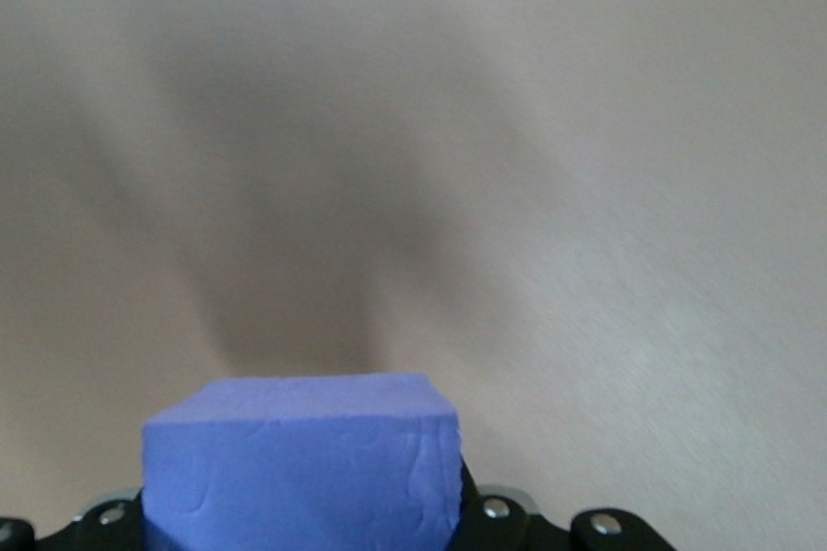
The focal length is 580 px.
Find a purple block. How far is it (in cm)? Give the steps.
Pixel: (290, 487)
Endpoints: (144, 484), (460, 484)
Size in the image = 460 − 144 = 316 px
Real size ≈ 5.8 cm
Depth = focal length × real size ÷ size in the image = 580 × 5.8 ÷ 316 = 10.6 cm
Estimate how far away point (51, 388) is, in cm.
26.7
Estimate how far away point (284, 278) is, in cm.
24.3
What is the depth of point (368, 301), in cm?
23.7
